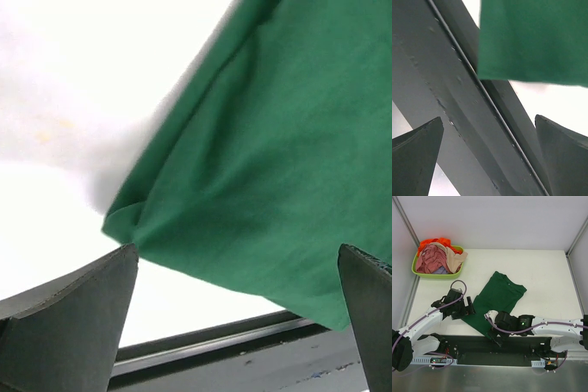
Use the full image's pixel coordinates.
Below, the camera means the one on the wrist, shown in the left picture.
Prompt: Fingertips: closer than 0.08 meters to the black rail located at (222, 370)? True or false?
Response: False.

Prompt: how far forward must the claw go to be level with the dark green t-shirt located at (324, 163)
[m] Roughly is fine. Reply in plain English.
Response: In the gripper's forward direction, the gap from the tips to the dark green t-shirt located at (324, 163) measures 0.07 meters.

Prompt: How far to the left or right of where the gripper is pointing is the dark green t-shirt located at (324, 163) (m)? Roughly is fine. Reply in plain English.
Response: The lateral move that lines the hand up with the dark green t-shirt located at (324, 163) is 0.05 meters to the right.

